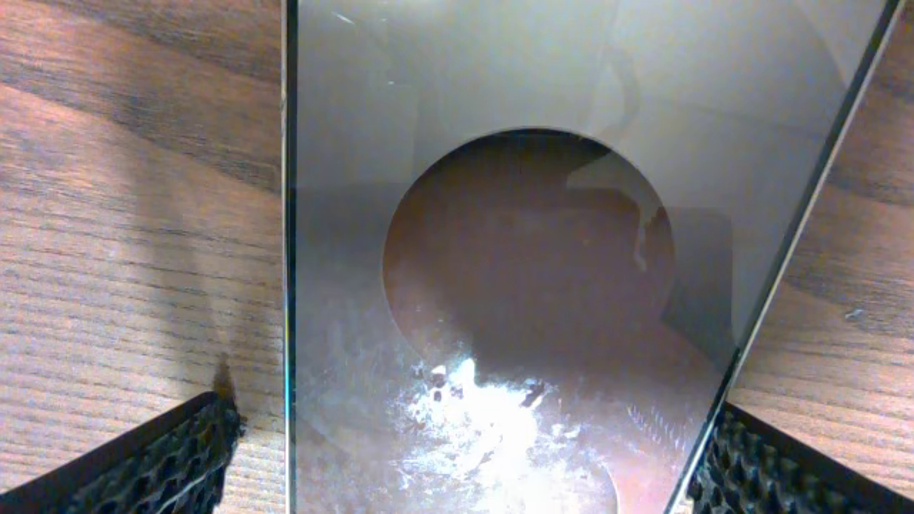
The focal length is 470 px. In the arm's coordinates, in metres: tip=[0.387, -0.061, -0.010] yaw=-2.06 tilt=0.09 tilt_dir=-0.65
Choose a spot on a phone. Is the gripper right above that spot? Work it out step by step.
Phone: pixel (557, 163)
Going straight down, the gripper lands at: (455, 421)
Gap right in the image ≈ 0.016 m
Gap up in the image ≈ 0.054 m
Image right, in the arm's axes = (cos(yaw), sin(yaw)) = (cos(-2.06), sin(-2.06)) = (-0.470, -0.883)
Image up, in the arm's axes = (-sin(yaw), cos(yaw)) = (0.883, -0.470)
Move = gap right × image right + gap up × image up = 0.016 × (-0.470, -0.883) + 0.054 × (0.883, -0.470) = (0.040, -0.040) m
Goal = tip + move = (0.387, -0.061) + (0.040, -0.040) = (0.427, -0.101) m
Distance to move = √(0.040² + (-0.040)²) = 0.057 m
Lined up (within 0.02 m)? 0.057 ≥ 0.02, so no
